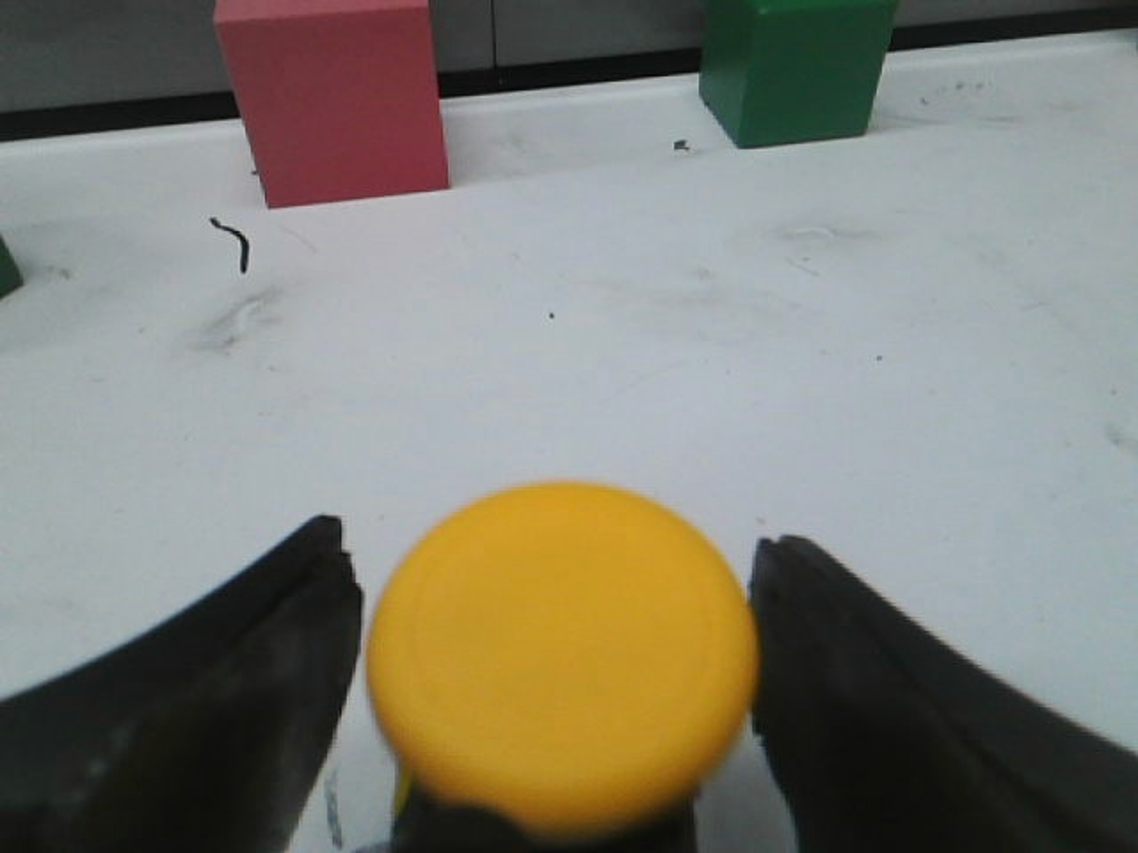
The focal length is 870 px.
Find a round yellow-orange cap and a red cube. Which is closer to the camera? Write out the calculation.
Round yellow-orange cap: pixel (562, 647), depth ~ 7.6 cm
Red cube: pixel (333, 79), depth ~ 25.8 cm
Depths: 7.6 < 25.8
Closer: round yellow-orange cap
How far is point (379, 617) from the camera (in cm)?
8.3
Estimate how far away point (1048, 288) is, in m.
0.249
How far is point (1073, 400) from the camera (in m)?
0.215
